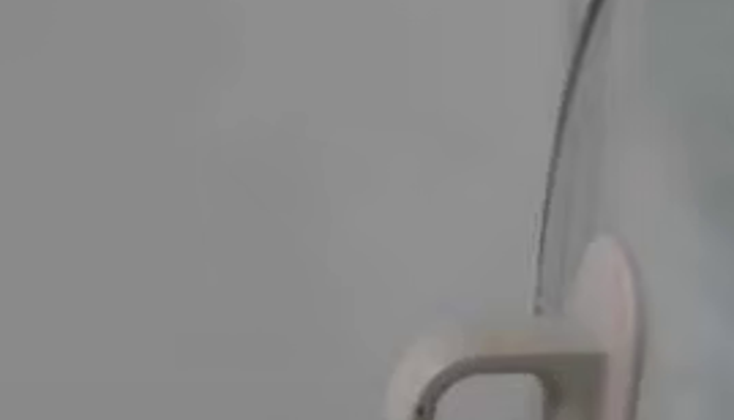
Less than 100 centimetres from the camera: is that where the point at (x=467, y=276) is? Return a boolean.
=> true
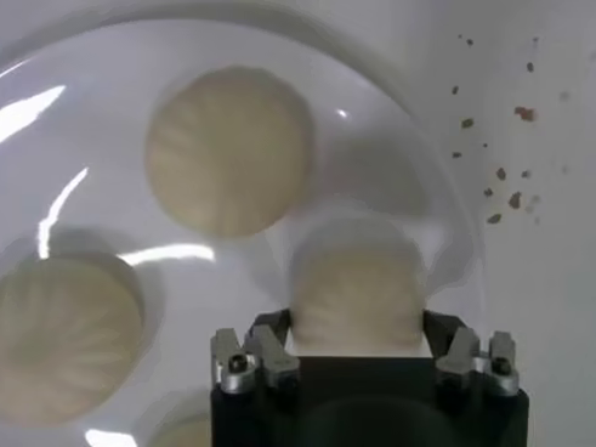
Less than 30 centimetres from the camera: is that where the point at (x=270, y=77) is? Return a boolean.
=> true
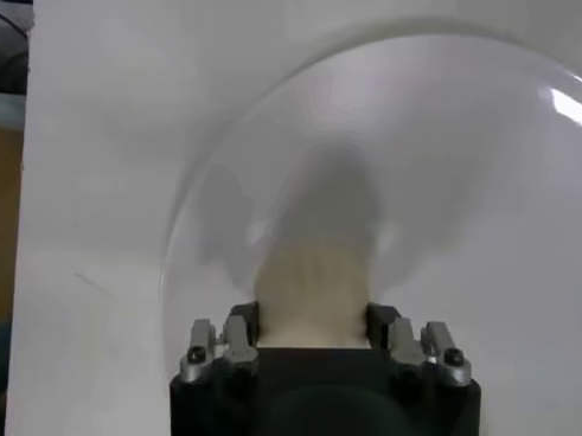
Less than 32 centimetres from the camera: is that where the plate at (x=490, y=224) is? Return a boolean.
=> true
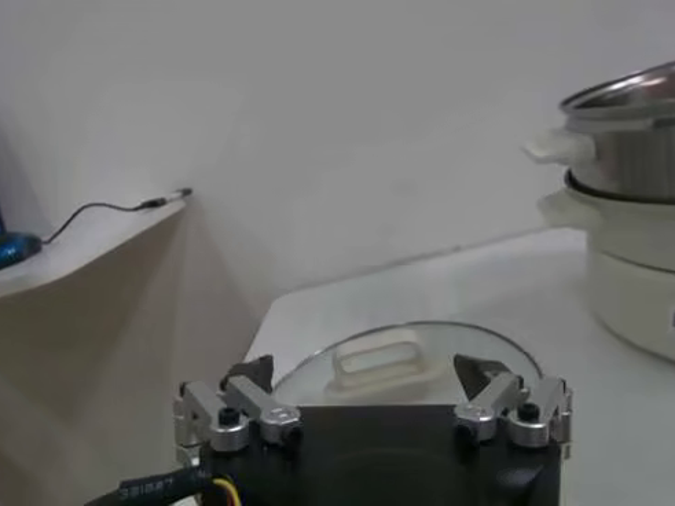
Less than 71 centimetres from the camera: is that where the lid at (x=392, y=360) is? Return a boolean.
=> true
